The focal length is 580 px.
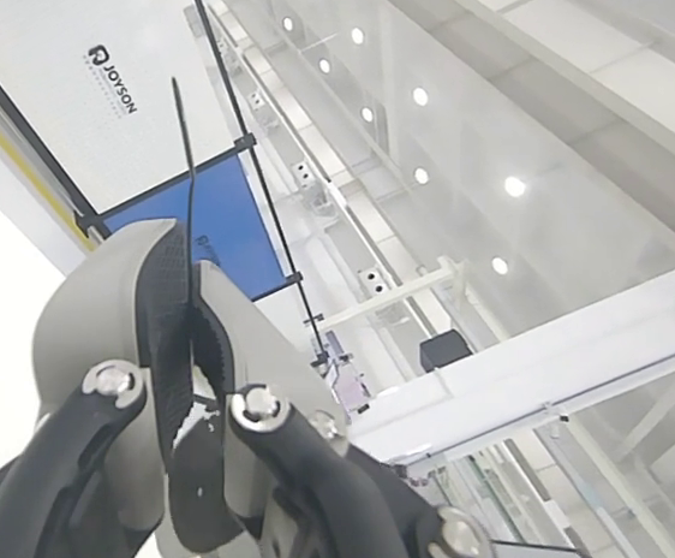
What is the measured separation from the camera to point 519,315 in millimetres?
6839

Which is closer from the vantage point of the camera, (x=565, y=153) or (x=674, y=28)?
(x=674, y=28)

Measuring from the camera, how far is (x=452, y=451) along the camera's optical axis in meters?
3.86

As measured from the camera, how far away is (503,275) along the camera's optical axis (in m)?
6.91

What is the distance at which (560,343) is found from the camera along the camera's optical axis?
3926mm

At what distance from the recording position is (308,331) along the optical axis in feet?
13.04

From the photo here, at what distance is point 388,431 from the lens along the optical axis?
381.4 cm

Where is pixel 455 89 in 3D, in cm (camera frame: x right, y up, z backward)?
(122.7, 207.9, -642.9)

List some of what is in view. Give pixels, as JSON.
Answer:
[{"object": "thin black zip tie", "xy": [190, 171]}]

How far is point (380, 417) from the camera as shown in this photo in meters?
3.87

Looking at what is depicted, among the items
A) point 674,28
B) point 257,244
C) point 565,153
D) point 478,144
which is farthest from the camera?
point 478,144

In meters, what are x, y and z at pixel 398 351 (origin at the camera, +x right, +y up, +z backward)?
(0.636, -0.832, -6.683)

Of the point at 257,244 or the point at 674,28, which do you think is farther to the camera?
the point at 674,28

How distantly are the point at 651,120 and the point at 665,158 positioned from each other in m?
0.47

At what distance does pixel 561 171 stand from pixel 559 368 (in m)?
2.51

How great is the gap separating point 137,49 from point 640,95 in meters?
4.06

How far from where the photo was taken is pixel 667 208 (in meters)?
5.21

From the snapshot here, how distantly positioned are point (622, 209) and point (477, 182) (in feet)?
5.35
